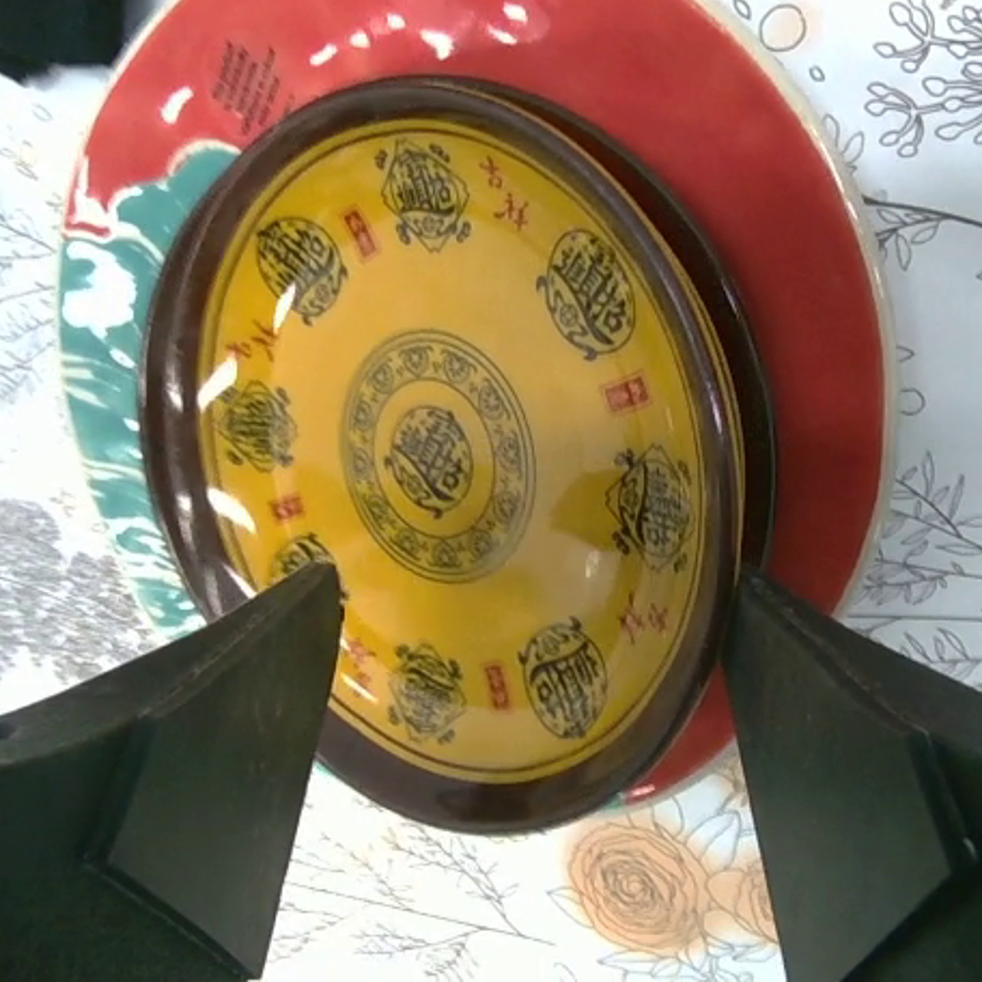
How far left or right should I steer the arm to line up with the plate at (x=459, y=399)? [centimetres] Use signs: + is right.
-1.5
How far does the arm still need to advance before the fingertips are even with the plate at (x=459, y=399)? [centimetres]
4.9
